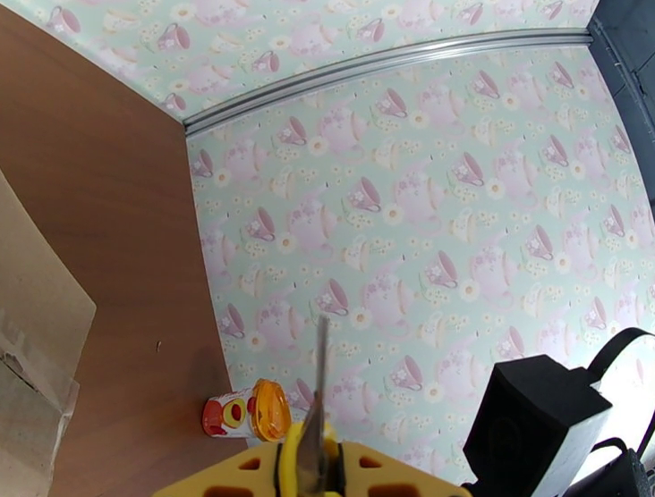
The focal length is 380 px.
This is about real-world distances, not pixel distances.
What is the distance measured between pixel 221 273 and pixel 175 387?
0.29 meters

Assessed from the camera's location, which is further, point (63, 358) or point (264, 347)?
point (264, 347)

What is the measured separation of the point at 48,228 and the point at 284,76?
53.4 centimetres

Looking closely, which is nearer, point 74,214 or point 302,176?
point 74,214

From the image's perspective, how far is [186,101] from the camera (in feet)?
2.19

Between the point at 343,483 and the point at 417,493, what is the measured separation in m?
0.02

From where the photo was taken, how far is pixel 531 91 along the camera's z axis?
64.4 centimetres

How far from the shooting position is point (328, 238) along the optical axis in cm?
68.1

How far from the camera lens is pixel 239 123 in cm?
73.2

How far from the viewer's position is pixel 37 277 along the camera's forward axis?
12.9 cm

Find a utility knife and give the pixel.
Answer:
(320, 388)

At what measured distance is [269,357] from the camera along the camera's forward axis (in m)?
0.67

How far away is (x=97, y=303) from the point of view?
35.3 cm

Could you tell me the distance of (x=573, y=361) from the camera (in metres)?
0.57

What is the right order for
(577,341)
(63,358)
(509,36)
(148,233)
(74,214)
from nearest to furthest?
1. (63,358)
2. (74,214)
3. (148,233)
4. (577,341)
5. (509,36)

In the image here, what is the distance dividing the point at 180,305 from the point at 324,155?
37.4 centimetres

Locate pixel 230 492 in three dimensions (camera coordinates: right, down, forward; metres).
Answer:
(-0.020, 0.050, 0.064)

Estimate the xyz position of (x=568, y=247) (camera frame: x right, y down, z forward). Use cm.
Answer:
(45.9, -0.9, 60.5)
